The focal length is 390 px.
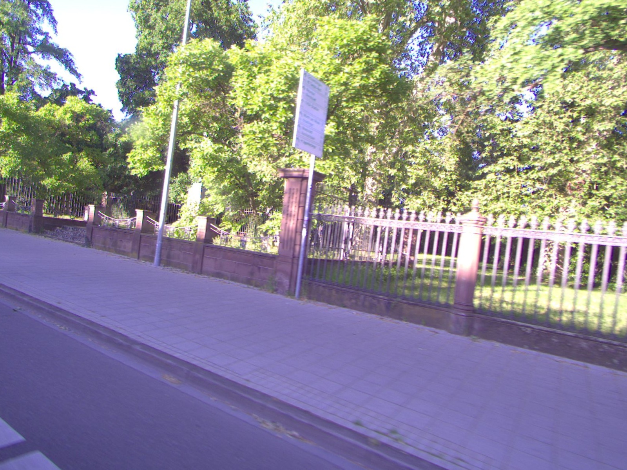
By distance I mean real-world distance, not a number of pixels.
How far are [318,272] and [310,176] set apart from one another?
204 cm

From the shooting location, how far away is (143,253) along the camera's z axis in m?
12.0

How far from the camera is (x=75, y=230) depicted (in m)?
16.6

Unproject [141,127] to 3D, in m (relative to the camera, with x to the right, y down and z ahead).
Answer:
(-5.08, -3.05, 11.39)

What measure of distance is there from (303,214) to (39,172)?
2225cm

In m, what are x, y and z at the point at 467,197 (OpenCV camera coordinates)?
(8.64, -1.99, 21.97)

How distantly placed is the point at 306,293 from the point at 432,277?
32.0 ft

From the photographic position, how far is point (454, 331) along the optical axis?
6667 millimetres

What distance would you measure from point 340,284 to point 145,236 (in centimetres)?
689

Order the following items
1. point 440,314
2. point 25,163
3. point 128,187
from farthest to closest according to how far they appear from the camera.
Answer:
point 128,187 > point 25,163 > point 440,314

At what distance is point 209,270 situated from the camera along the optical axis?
10.3 meters

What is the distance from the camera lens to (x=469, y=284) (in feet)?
22.0

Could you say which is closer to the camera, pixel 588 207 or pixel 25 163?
pixel 25 163

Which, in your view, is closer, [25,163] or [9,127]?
[9,127]

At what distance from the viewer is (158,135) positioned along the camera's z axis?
37.6 feet

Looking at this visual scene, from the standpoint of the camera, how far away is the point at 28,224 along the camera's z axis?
54.9ft

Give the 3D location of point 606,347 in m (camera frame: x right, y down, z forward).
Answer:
(4.26, 1.58, 5.67)

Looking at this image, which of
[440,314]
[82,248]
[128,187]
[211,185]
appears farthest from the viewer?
[128,187]

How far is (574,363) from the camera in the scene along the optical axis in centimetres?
567

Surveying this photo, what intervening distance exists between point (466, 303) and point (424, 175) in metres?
16.0

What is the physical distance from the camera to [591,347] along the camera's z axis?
18.9 ft

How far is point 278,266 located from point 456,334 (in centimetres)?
410

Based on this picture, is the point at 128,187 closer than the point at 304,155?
No
